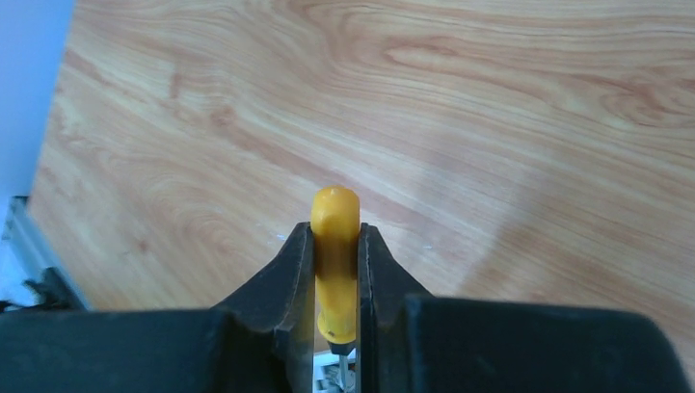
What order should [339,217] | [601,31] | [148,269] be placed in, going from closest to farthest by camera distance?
[339,217] < [601,31] < [148,269]

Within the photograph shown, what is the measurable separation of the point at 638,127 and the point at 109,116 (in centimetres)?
51.2

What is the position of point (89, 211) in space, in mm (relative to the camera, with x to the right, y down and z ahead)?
(-319, 18, 497)

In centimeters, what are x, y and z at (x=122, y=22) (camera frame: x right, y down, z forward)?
(-26.9, -20.8, 47.7)

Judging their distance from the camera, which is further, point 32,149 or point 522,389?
point 32,149

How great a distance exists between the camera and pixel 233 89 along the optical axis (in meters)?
0.347

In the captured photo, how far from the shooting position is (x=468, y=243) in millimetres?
224

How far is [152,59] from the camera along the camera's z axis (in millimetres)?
429

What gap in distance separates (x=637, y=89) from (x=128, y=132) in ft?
1.504

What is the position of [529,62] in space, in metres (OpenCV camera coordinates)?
(0.092, -0.068, 0.210)

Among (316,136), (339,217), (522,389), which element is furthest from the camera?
(316,136)

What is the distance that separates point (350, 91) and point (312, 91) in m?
0.034

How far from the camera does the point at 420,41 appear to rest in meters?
0.246

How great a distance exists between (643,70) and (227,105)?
0.288 meters

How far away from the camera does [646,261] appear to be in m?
0.179

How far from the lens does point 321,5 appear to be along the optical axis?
294 mm

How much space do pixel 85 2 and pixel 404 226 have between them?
22.43 inches

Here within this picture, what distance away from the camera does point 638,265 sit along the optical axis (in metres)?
0.180

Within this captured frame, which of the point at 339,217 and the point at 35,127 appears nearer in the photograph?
the point at 339,217

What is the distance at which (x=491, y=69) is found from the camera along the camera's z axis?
8.70 inches

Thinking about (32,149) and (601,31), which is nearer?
(601,31)

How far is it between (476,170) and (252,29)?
0.225m

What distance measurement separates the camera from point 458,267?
0.226 meters
